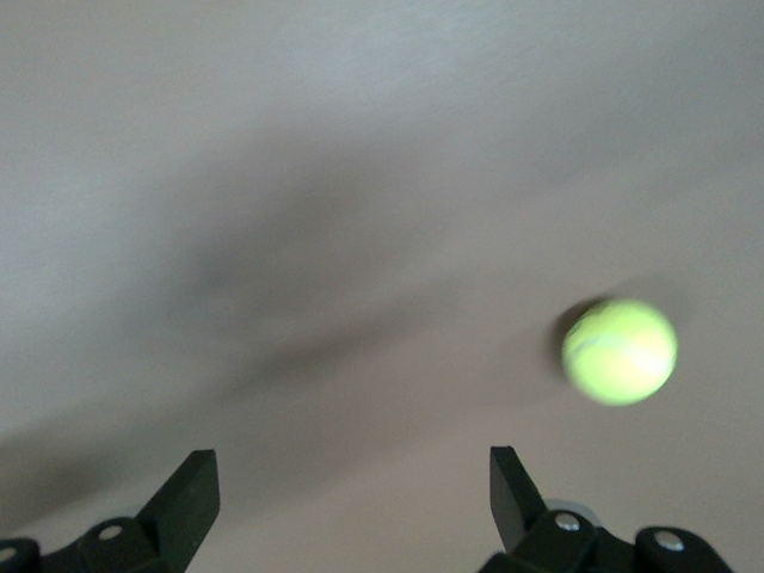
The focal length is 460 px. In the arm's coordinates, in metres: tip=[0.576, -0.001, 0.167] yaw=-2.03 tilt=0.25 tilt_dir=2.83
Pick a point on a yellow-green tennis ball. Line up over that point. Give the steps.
Yellow-green tennis ball: pixel (618, 349)
Going straight down, the gripper lands at: (357, 286)
Offset right in the picture ≈ 0.168 m
Offset up in the picture ≈ -0.030 m
Picture right, in the arm's axes = (cos(yaw), sin(yaw)) = (cos(-2.03), sin(-2.03)) = (-0.443, -0.896)
Picture up, in the arm's axes = (-sin(yaw), cos(yaw)) = (0.896, -0.443)
Move = offset right * picture right + offset up * picture up = 0.168 * (-0.443, -0.896) + (-0.030) * (0.896, -0.443) = (-0.101, -0.137) m
Target = tip + move = (0.576, -0.001) + (-0.101, -0.137) = (0.475, -0.138) m
Distance to move = sqrt((-0.101)^2 + (-0.137)^2) = 0.170 m
Lined up before the move (within 0.02 m)? 0.170 >= 0.02, so no
